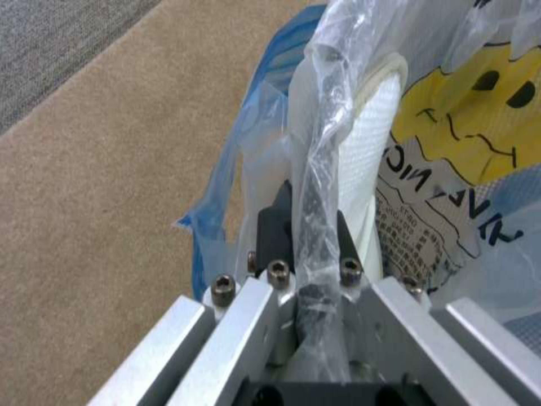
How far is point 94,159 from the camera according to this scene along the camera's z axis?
0.432 m

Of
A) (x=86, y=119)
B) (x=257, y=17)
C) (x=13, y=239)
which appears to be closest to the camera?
(x=13, y=239)

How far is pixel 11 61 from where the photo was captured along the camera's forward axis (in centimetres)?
45.6

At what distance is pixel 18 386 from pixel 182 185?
28.4 cm

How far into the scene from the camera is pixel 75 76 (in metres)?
0.459

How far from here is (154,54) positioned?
1.687ft

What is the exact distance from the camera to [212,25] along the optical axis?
0.564 meters

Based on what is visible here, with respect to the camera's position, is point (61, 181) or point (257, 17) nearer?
point (61, 181)

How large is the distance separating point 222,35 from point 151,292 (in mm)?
402

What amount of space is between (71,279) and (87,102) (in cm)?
22.2

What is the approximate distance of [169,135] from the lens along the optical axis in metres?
0.474

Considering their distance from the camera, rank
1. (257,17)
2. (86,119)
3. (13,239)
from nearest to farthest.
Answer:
(13,239) → (86,119) → (257,17)

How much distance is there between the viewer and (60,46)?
48.4 centimetres

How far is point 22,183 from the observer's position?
1.286 ft

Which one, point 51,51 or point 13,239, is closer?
point 13,239

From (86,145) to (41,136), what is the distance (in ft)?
0.199

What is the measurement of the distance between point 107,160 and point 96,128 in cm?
4.9

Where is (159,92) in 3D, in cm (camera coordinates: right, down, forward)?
(-20.4, -15.3, 49.4)

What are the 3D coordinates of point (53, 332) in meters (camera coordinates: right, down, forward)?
(-0.292, 0.129, 0.358)

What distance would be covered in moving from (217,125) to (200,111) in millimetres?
36

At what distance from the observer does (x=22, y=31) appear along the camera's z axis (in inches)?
18.73

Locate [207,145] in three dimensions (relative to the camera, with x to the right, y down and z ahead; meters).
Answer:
(-0.112, -0.079, 0.484)
